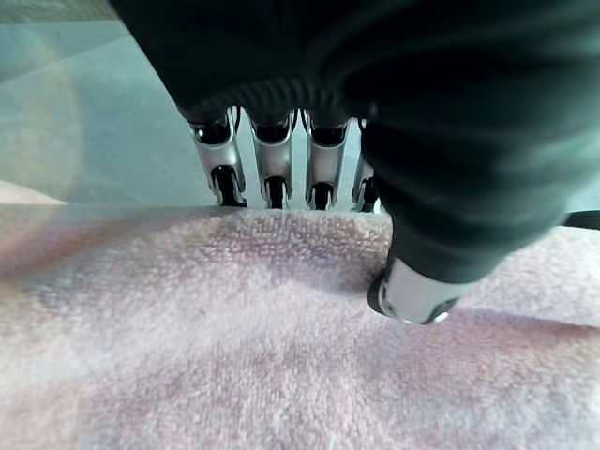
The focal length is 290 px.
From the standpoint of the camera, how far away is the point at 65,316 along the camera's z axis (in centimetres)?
11.5

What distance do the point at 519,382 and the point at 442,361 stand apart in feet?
0.077

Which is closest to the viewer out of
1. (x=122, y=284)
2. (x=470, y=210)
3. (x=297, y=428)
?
(x=470, y=210)

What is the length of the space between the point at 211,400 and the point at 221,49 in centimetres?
10.0

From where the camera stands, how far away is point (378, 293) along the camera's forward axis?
109 millimetres

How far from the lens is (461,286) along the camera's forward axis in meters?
0.089

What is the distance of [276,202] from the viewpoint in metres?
0.143

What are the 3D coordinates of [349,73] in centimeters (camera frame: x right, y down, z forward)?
(0.8, -3.3, 5.6)

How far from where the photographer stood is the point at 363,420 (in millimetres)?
95

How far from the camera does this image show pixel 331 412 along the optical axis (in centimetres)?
9.6

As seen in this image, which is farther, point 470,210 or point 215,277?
point 215,277

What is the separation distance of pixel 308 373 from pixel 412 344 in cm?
3.9

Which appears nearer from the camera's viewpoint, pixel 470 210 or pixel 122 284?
pixel 470 210

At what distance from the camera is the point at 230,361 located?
4.15 inches

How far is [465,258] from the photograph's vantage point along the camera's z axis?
0.074 meters

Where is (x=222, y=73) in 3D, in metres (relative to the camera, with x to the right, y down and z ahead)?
(-0.019, -0.038, 0.066)

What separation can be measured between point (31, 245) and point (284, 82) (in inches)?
5.11

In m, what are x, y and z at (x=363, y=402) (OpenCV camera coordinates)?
(0.019, 0.053, 0.097)

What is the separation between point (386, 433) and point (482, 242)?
0.068m

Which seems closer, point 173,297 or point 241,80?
point 241,80

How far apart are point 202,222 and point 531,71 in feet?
0.346

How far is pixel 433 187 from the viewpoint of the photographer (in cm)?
6.2

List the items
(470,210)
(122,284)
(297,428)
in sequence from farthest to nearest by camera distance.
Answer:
(122,284)
(297,428)
(470,210)
